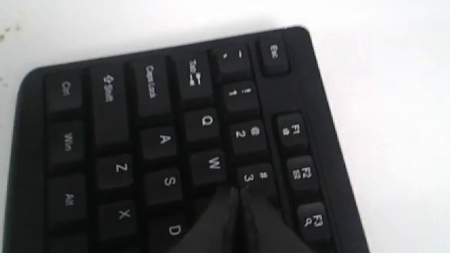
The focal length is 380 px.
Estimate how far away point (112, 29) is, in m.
0.205
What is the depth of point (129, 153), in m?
0.163
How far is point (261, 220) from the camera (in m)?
0.092
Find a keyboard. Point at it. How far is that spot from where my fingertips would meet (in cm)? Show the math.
Where the fingertips would meet: pixel (238, 235), depth ≈ 12.0 cm
Keyboard: pixel (126, 142), depth ≈ 16.3 cm
Forward = object depth − fingertip depth = 16.3 − 12.0 = 4.3 cm
Right of the fingertips ≈ -4.7 cm
Down from the fingertips ≈ -2.7 cm
Total distance = √(forward² + right² + down²) = √(4.3² + (-4.7)² + (-2.7)²) = 6.9 cm
